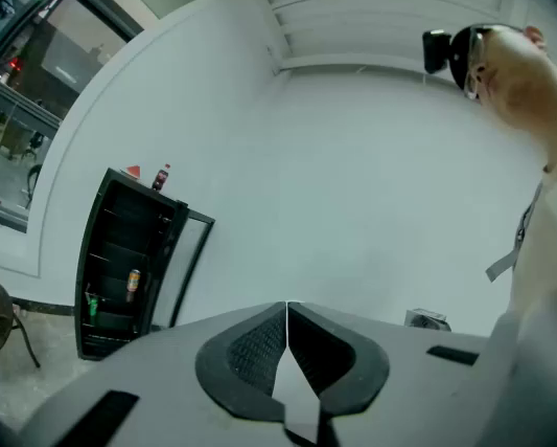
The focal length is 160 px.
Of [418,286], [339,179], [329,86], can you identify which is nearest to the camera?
[418,286]

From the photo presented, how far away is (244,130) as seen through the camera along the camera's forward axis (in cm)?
117.5

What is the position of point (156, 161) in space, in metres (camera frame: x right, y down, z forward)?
(-0.695, -0.353, 0.746)

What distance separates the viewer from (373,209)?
27.37 inches

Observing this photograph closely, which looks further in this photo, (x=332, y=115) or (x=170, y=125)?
(x=332, y=115)

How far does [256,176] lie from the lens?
1.03 m

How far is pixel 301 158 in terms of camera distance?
93.7 cm

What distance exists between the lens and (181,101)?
0.76m

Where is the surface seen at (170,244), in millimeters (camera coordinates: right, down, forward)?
(-498, 94, 651)

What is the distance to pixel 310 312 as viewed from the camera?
0.287 feet

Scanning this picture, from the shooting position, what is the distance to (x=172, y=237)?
2.151 feet

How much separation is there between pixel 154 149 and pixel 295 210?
2.880 ft

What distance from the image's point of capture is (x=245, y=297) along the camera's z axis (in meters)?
0.82

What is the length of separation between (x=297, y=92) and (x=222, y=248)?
4.766ft

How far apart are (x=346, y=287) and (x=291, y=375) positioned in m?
0.47

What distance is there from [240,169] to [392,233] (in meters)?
1.02

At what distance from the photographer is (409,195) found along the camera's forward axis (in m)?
0.65

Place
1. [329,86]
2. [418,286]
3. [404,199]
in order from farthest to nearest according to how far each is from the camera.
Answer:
[329,86]
[404,199]
[418,286]

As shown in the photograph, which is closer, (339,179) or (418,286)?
(418,286)

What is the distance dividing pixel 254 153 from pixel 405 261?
1.14m

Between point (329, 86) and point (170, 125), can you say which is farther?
point (329, 86)

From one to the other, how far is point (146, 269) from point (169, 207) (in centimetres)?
47.0

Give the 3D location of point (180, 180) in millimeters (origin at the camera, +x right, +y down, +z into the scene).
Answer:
(-608, -268, 880)
